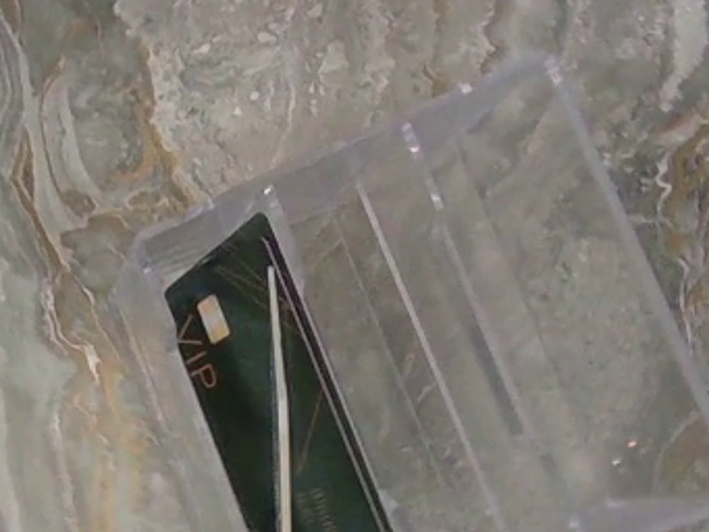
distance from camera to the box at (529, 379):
23.1 centimeters
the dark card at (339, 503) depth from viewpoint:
17.7 centimeters
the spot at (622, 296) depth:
23.8 centimeters
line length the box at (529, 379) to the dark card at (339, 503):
7.7 centimeters
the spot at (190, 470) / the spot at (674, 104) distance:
17.6 centimeters
